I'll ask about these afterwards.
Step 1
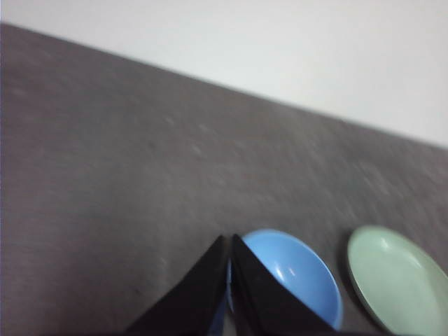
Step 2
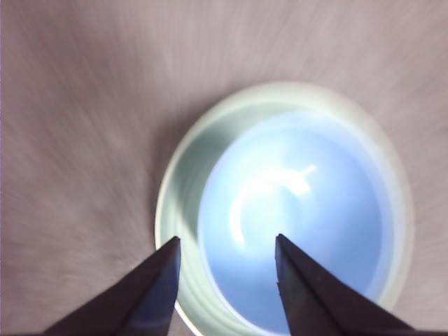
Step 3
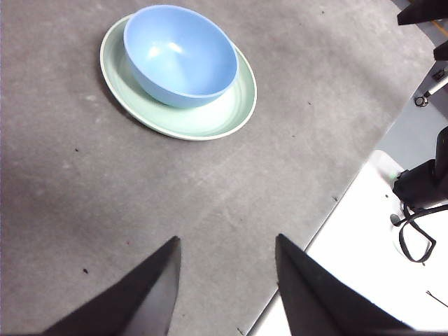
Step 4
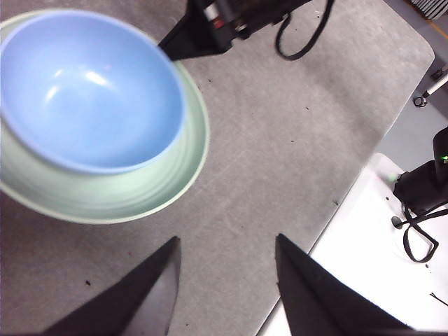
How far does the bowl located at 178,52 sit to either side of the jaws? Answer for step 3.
70mm to the left.
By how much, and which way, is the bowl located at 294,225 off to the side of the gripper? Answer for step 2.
55mm to the right.
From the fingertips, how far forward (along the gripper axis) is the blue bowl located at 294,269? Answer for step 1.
230mm.
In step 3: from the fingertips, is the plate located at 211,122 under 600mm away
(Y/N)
Y.
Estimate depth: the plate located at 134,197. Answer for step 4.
280mm.
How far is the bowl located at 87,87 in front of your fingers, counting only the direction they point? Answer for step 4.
188mm.
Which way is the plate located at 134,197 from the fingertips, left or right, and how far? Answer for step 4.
85mm to the left.
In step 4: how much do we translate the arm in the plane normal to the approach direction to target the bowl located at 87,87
128mm to the left, 39mm up.
